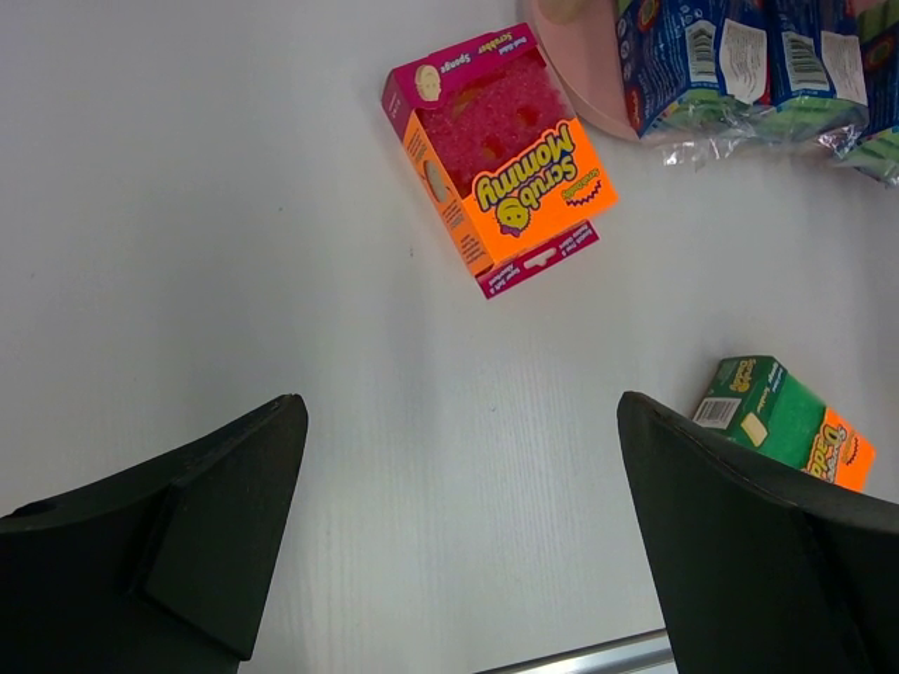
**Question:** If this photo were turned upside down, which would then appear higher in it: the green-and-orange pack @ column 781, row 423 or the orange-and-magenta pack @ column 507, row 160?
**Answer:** the green-and-orange pack

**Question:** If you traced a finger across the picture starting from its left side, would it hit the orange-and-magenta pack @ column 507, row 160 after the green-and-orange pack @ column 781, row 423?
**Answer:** no

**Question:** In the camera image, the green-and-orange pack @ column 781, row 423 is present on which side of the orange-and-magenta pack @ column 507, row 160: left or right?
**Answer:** right

